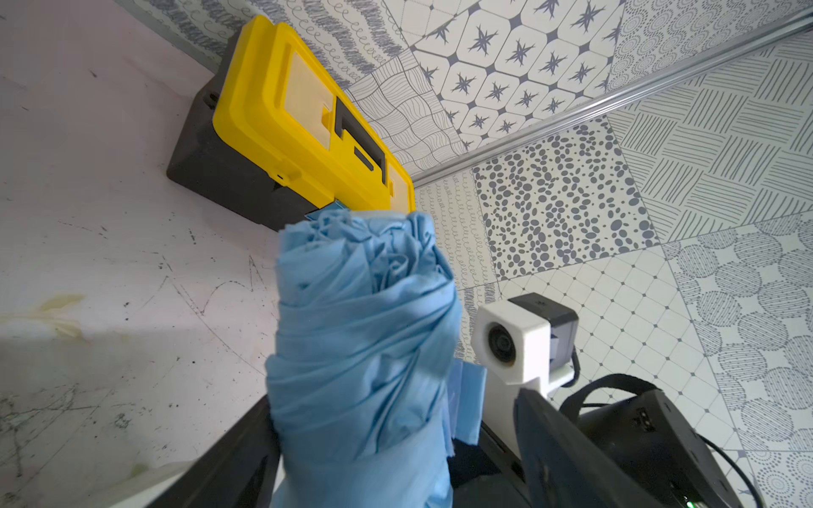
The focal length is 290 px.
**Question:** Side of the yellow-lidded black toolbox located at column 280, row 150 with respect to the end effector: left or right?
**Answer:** left

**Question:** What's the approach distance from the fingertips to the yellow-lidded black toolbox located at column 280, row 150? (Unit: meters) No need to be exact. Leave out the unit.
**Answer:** 0.25

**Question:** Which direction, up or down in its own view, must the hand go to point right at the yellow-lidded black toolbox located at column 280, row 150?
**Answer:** up

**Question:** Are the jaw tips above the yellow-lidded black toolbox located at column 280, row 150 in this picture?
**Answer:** no

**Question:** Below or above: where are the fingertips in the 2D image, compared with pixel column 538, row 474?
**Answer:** above

